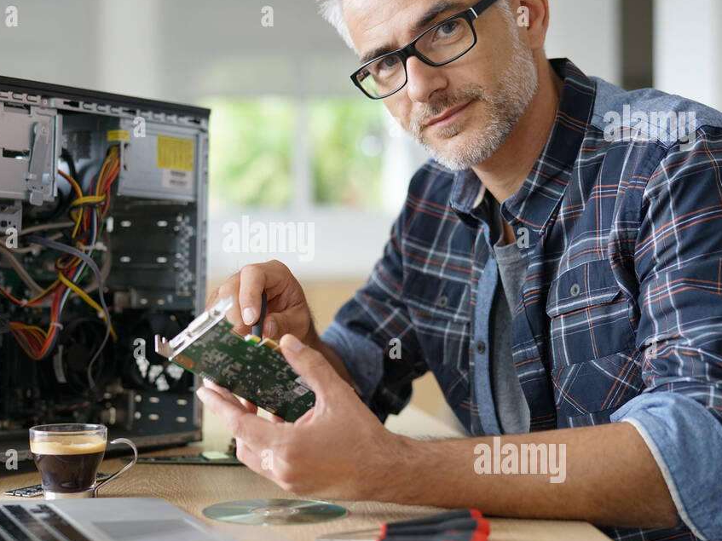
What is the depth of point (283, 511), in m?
0.986
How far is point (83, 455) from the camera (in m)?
1.035
